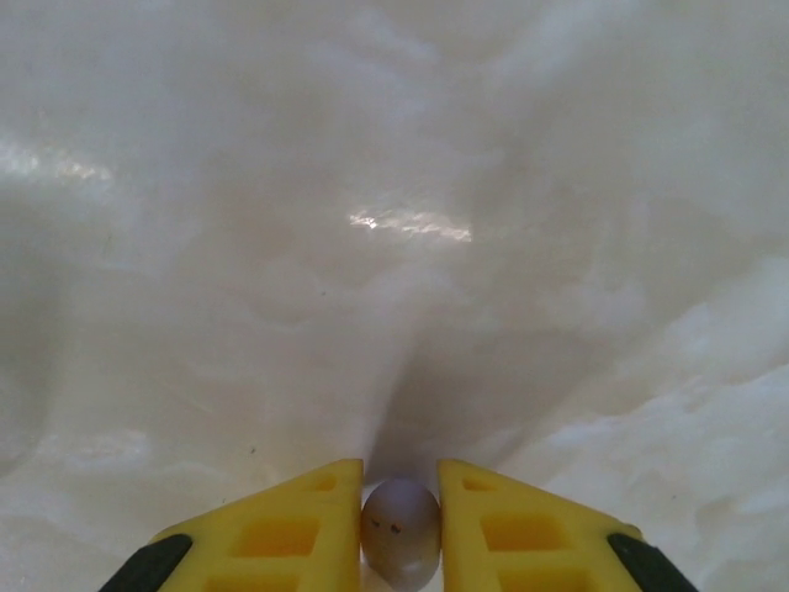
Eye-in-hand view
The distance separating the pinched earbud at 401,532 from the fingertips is 1 cm.
